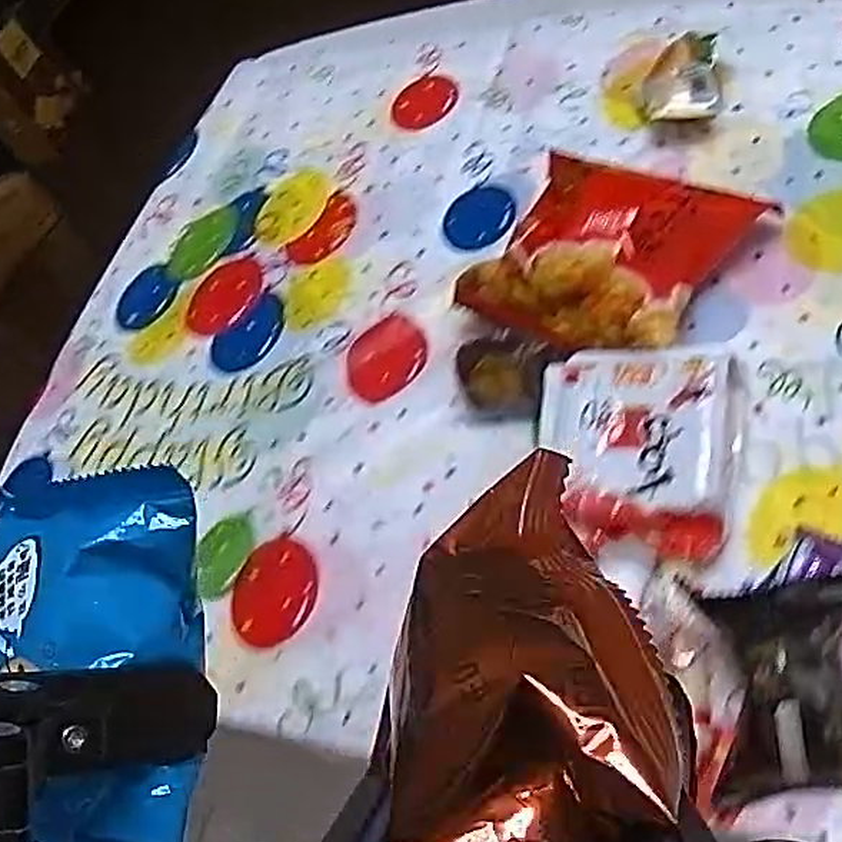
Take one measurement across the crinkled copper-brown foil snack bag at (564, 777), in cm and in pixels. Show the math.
Physical size ≈ 3.6 cm
Endpoints: (389, 777), (689, 777)
Apparent size = 689 - 389 = 300 px
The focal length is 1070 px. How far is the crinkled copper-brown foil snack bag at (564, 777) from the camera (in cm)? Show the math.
Depth = focal length * physical size / apparent size = 1070 * 3.6 / 300 = 12.8 cm
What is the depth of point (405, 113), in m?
0.557
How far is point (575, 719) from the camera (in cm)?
12.3
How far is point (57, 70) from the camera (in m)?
2.109
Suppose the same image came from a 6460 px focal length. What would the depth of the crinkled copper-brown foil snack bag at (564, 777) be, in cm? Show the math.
Depth = focal length * physical size / apparent size = 6460 * 3.6 / 300 = 77.5 cm
